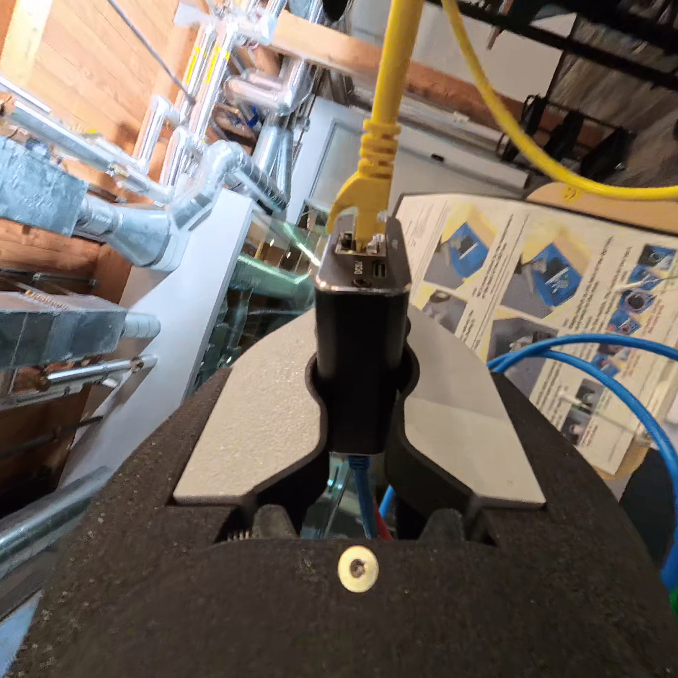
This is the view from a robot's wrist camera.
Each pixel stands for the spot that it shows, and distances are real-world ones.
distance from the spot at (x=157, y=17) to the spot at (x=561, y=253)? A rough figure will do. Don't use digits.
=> three hundred fifty-two centimetres
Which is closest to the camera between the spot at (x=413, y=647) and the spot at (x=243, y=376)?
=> the spot at (x=413, y=647)
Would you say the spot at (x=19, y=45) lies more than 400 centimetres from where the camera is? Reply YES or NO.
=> NO
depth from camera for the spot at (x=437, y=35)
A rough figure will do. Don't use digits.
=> four hundred twenty-seven centimetres
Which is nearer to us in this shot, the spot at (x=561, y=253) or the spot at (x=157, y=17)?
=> the spot at (x=561, y=253)
